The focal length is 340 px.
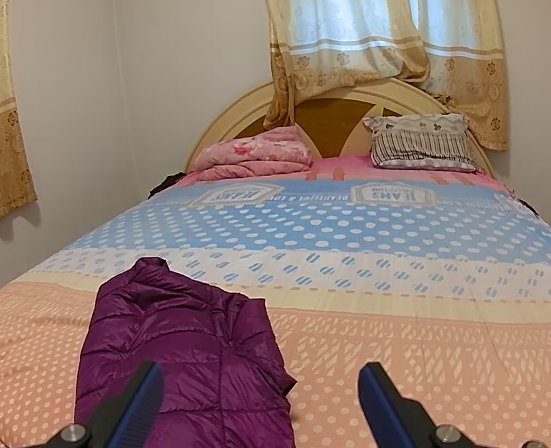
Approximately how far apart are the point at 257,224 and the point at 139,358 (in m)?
0.639

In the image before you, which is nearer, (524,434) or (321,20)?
(524,434)

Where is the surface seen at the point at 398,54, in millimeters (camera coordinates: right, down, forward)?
(679, -966, 1630)

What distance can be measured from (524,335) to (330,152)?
5.518ft

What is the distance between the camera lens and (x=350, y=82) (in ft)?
5.821

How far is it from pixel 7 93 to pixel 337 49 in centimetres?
180.7

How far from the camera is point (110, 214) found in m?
2.215

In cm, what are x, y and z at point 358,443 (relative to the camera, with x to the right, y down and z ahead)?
(8.7, 21.3, 27.6)

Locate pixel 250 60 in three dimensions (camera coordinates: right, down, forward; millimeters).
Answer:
(-141, -1036, 1941)

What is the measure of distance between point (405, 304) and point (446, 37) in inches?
71.30

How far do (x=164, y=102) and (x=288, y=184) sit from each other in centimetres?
134.9

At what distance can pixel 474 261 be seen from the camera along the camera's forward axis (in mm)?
639

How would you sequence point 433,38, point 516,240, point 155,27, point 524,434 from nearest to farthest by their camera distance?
point 524,434 < point 516,240 < point 433,38 < point 155,27

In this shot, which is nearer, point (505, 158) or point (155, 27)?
point (505, 158)

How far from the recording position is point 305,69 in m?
1.825

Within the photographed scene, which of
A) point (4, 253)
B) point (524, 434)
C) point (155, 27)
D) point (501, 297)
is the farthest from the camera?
point (155, 27)

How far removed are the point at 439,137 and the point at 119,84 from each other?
7.061 feet

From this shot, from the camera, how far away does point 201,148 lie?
2.206 metres

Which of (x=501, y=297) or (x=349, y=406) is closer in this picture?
(x=349, y=406)

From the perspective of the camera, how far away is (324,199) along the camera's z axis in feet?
3.688

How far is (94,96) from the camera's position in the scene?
1.967 metres

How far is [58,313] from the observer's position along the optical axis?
57.3 cm

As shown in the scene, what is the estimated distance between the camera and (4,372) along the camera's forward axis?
391 mm
